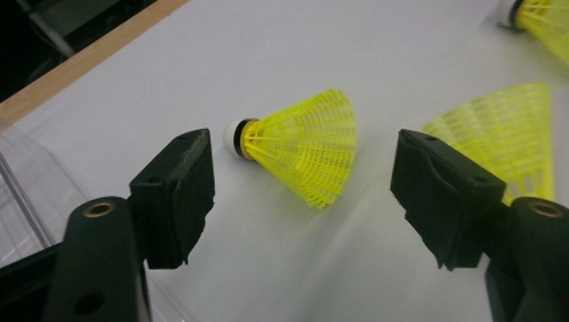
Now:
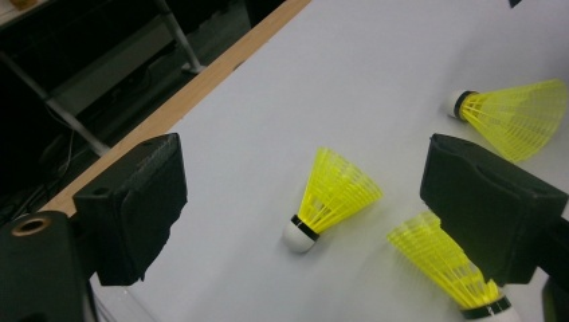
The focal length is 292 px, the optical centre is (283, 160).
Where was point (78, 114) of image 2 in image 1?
[66, 36]
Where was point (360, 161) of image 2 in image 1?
[379, 71]
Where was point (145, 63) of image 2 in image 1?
out of view
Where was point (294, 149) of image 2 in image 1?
[299, 54]
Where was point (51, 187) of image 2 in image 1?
hidden
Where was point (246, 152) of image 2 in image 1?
[240, 54]
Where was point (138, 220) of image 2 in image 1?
on the gripper
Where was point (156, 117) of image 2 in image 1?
[140, 17]
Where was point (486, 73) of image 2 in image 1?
out of view
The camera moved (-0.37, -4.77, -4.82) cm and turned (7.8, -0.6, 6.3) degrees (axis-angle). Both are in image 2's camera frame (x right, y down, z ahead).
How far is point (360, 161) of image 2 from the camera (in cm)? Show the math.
Same point in image 1: (379, 71)
Lens distortion: small
Corrected for the turn = (379, 71) rotated by (-7.8, 0.6, -6.3) degrees = (371, 103)
Shift in y = 103 − 161 = -58 px
Pixels from centre = 103 − 160 = -57 px
Depth = (focal length × move down − pixels from centre × move ahead) ÷ shift = (292 × (-4.77) − (-57) × (-4.82)) ÷ (-58) = (-1392.84 − 274.74) ÷ (-58) = -1667.58 ÷ (-58) = 28.8 cm
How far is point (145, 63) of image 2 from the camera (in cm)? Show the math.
Same point in image 1: out of view, so can't triangulate
Depth by eye ≈ 169.3 cm
